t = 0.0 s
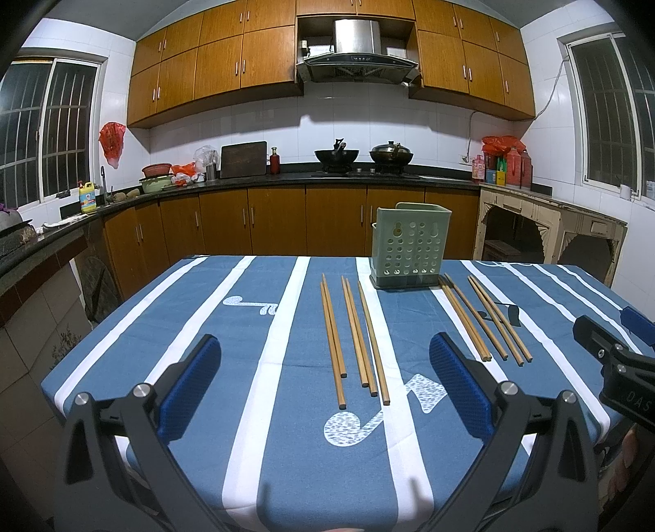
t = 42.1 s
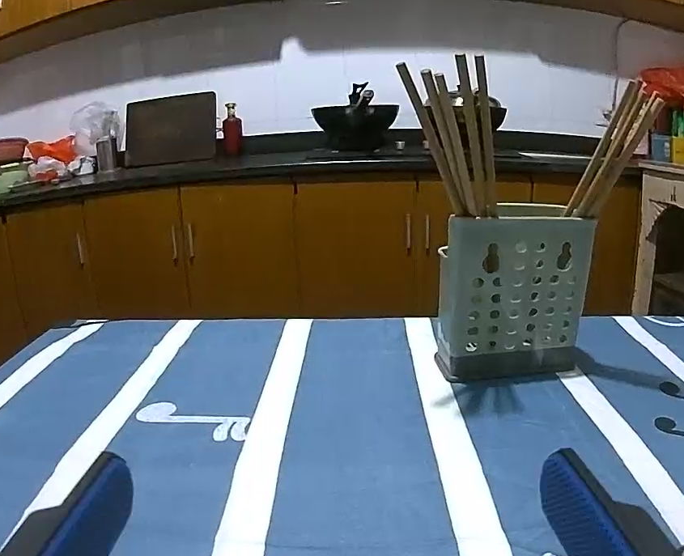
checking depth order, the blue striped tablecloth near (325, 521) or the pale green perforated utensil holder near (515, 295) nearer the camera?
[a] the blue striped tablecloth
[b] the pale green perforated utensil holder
a

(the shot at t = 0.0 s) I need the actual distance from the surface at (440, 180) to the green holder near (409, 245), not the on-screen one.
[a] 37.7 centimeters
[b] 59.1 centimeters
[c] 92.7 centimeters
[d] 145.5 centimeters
d

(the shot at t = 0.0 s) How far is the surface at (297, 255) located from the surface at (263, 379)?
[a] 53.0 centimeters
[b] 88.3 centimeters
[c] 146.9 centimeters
c

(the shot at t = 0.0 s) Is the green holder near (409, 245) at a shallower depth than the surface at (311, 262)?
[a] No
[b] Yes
b

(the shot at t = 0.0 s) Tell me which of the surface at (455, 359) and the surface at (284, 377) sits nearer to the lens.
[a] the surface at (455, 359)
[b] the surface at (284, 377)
a

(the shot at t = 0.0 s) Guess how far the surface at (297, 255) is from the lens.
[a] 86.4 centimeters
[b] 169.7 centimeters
b

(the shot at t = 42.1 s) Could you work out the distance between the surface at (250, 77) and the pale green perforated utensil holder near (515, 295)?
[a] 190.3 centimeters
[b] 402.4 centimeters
a

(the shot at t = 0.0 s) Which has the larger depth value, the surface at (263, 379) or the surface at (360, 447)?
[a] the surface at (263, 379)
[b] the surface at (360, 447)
a

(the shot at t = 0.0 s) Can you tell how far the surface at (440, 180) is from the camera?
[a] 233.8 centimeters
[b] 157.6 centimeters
b

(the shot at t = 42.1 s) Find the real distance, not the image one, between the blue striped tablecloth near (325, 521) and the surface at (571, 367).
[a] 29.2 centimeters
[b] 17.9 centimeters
a

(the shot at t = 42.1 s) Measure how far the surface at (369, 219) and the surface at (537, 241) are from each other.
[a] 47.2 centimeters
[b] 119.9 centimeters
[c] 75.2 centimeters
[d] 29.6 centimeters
b

